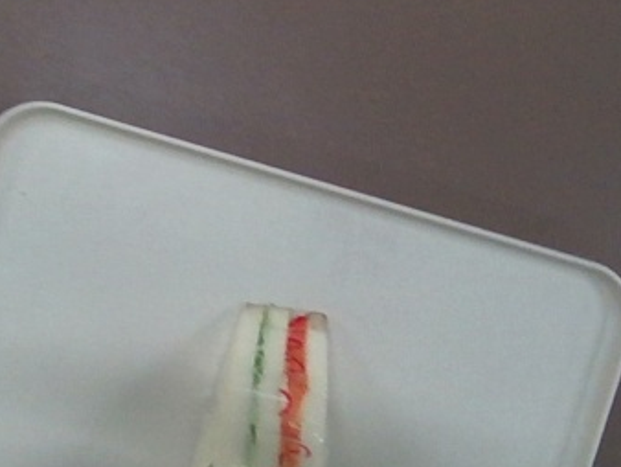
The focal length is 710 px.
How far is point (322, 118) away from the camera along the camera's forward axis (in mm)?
400

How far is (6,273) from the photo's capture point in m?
0.37

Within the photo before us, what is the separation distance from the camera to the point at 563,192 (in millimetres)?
424

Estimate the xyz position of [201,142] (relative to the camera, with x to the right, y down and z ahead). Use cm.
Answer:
(-6.1, -5.0, 39.0)

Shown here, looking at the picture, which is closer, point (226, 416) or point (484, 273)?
point (226, 416)

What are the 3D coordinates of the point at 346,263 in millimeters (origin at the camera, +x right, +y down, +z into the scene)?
(19, 17, 403)

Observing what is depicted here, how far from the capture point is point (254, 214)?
0.39m

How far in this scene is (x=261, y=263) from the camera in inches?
15.55

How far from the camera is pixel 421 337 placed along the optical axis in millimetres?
411

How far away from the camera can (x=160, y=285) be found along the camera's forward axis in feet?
1.27

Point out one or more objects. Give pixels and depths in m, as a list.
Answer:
- sandwich [265, 440]: 0.341 m

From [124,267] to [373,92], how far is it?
6.64 inches

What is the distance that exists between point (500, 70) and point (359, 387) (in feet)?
0.64

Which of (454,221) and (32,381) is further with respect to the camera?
(454,221)

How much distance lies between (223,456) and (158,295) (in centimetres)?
9.4

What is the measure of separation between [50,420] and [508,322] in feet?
0.86

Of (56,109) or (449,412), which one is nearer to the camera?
(56,109)

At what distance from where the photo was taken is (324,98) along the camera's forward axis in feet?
1.31
